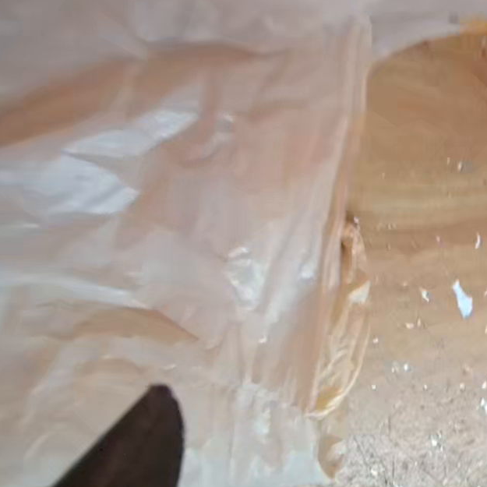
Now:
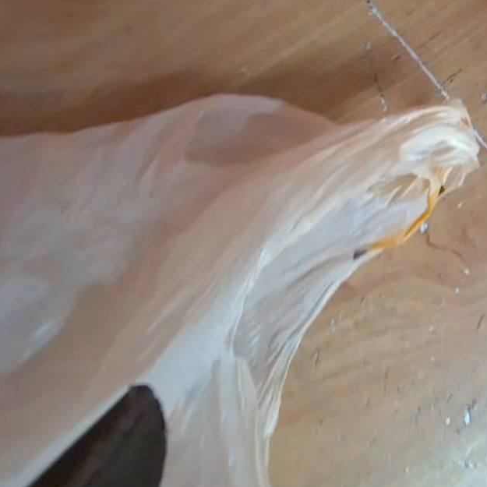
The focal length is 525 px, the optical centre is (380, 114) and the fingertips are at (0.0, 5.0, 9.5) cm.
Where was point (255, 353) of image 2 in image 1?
[374, 33]
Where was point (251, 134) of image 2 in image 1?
out of view
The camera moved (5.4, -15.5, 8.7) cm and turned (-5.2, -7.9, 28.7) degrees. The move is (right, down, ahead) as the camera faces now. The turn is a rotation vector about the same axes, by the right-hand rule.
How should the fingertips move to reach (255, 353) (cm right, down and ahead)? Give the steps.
Match in image 1: (374, 33)
Lens distortion: small
Corrected for the turn = (374, 33) rotated by (5.2, 7.9, -28.7) degrees = (393, -20)
Disparity in y = -20 - 353 = -373 px
Pixels from centre = -20 - 114 = -134 px
Depth = (focal length * move down - pixels from centre * move ahead) / disparity = (525 * (-15.5) - (-134) * 8.7) / (-373) = (-8137.5 - (-1165.8)) / (-373) = -6971.7 / (-373) = 18.7 cm
Right of the camera ≈ -4.5 cm
Down from the camera ≈ 8.0 cm
Offset = (right, down, depth) - fingertips = (-4.5, 8.0, 18.7) - (0.0, 5.0, 9.5) = (-4.5, 3.0, 9.2) cm
Is that point where the fingertips would close? no
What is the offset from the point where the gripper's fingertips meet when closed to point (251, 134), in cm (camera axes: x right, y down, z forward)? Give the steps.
Match in image 1: out of view, so can't triangulate
Estimated depth ≈ 20.1 cm
Right of the camera = (x - centre x) * depth / focal length = (251 - 380) * 20.1 / 525 = -4.9 cm
Down from the camera = (y - centre y) * depth / focal length = (134 - 114) * 20.1 / 525 = 0.8 cm
Offset = (right, down, depth) - fingertips = (-4.9, 0.8, 20.1) - (0.0, 5.0, 9.5) = (-4.9, -4.2, 10.6) cm
Is that point where the fingertips would close? no
